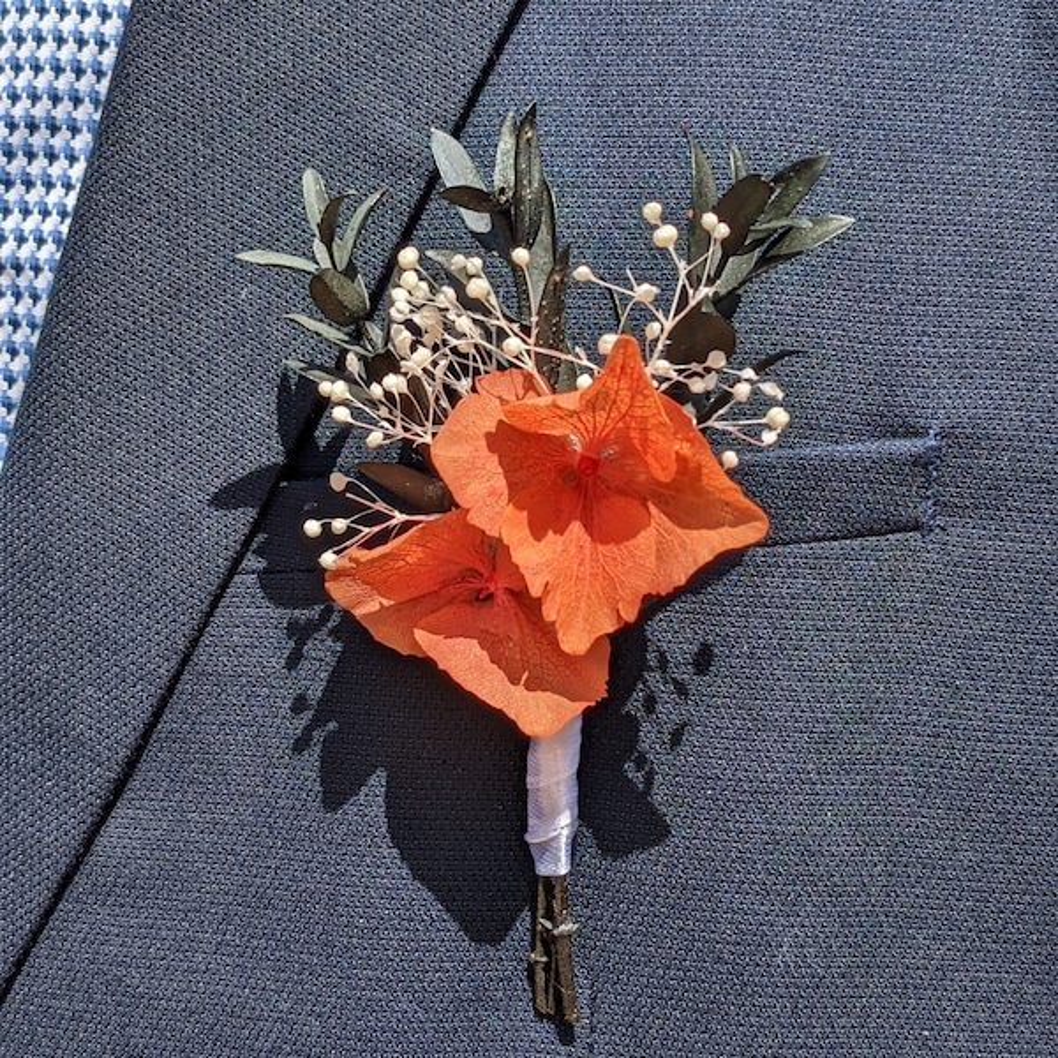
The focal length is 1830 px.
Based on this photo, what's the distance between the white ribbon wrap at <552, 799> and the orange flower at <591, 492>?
6.3 centimeters or so.
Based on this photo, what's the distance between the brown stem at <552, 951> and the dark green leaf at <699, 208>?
12.5 centimeters or so.
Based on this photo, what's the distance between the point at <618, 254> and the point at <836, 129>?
4.3 centimeters or so.
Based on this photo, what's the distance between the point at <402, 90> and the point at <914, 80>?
8.8 centimeters or so.
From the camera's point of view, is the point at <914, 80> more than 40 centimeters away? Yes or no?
no
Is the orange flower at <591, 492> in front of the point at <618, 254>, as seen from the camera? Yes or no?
yes
